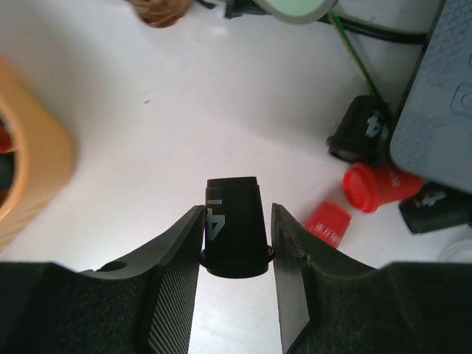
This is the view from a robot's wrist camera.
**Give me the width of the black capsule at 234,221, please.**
2.8 cm.

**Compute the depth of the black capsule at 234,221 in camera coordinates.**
12.8 cm.

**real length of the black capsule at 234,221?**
4.5 cm.

